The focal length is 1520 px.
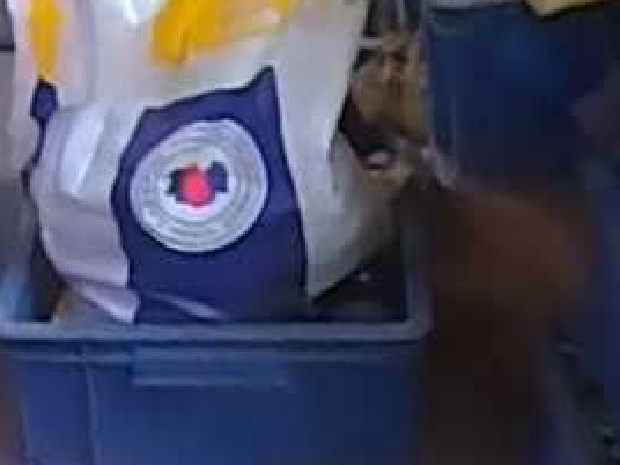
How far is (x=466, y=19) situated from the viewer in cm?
90.5

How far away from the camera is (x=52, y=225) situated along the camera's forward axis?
1033 millimetres

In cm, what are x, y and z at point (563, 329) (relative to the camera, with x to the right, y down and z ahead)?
(15.9, 6.1, 99.1)

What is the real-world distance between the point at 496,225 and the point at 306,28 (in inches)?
7.83

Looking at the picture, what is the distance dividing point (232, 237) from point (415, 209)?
19.8 centimetres

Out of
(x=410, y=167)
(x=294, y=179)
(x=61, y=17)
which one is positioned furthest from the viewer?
(x=410, y=167)

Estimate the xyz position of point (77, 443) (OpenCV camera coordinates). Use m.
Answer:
(-0.163, 0.149, 1.067)

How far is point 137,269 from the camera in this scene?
1007mm

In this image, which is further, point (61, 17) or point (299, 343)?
point (299, 343)

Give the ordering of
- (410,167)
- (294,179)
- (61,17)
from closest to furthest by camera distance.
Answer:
(61,17), (294,179), (410,167)

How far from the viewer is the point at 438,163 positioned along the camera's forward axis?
1.047 metres

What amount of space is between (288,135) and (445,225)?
18.3cm

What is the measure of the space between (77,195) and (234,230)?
110mm

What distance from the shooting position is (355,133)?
1156mm

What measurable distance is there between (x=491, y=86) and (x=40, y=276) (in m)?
0.351

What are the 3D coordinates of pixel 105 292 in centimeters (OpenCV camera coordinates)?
(-14.0, 4.1, 103.7)

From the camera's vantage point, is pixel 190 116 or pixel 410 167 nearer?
pixel 190 116

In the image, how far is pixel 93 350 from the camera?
39.71 inches

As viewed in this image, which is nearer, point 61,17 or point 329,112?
point 61,17

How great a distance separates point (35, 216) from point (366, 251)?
0.768 ft

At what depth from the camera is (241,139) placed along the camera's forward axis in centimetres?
97.5

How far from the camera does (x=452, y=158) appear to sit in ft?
3.359

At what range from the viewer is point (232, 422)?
41.30 inches
